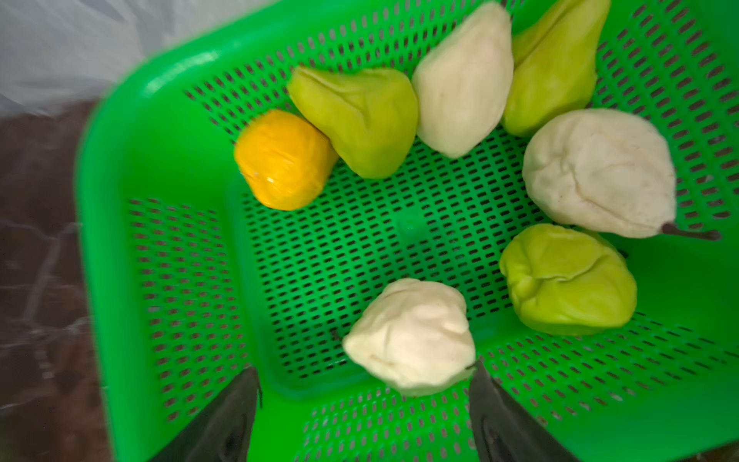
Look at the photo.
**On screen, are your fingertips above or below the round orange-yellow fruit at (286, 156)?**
The fingertips appear below the round orange-yellow fruit at (286, 156) in the image.

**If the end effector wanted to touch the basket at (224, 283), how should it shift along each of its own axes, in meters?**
Go 0.110 m left, 0.038 m down and 0.105 m forward.

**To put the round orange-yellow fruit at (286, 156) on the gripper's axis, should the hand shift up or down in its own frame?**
Move the gripper up.

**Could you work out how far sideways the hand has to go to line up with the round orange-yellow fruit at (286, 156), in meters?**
That's 0.052 m left.

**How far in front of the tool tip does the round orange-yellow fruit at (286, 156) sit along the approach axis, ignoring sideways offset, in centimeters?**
11.4 cm in the pointing direction.

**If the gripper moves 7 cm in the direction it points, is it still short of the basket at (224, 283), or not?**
yes

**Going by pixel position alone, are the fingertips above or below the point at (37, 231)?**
In the shot, the fingertips are below the point at (37, 231).

